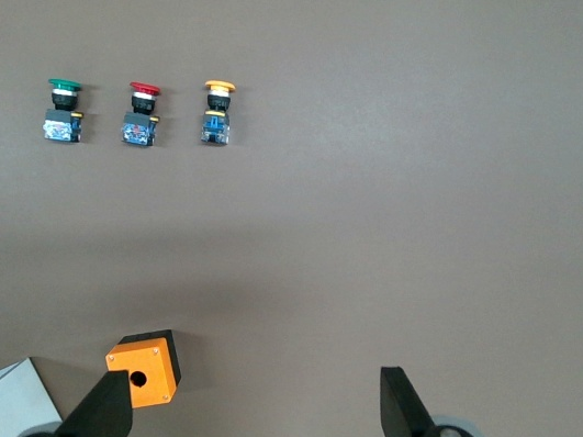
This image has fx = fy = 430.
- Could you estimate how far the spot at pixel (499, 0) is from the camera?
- around 22.0 in
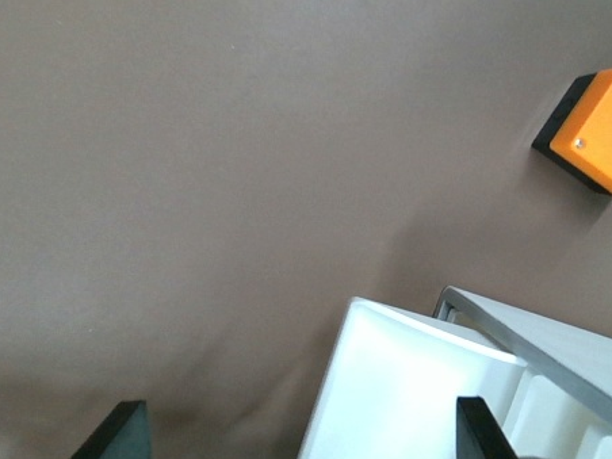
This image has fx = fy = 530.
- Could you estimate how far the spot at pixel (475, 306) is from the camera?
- around 15.0 in
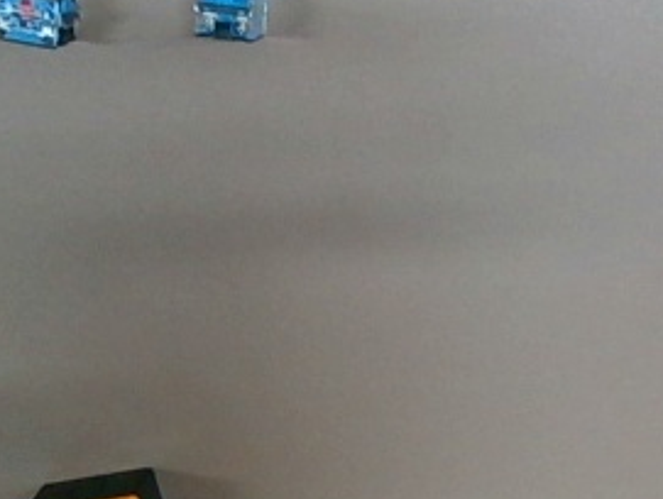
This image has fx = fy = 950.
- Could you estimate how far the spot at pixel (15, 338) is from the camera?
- around 23.3 in
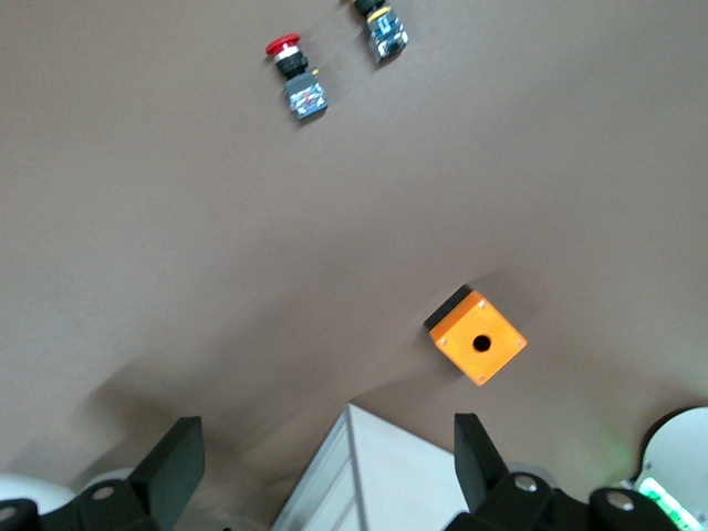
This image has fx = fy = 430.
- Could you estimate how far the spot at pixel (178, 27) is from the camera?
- around 17.1 in
